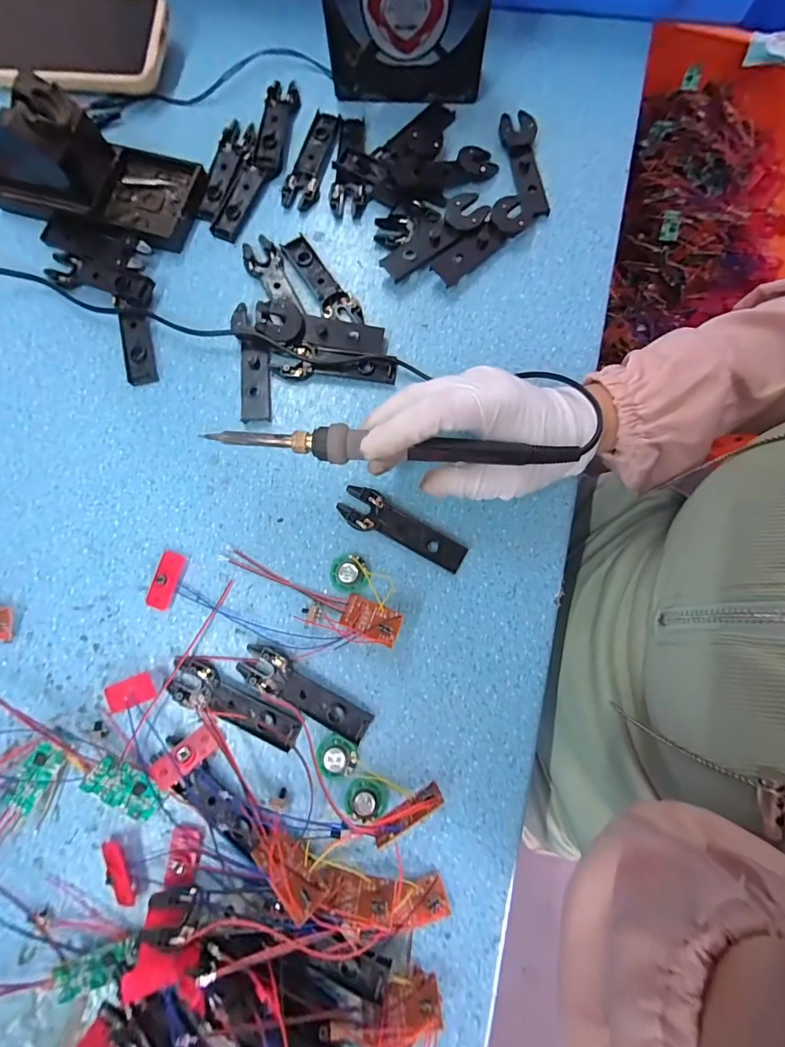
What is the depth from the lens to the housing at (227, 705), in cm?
27.7
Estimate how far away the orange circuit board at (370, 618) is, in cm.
27.6
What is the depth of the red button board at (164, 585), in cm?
29.5
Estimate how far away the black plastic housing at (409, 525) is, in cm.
29.5
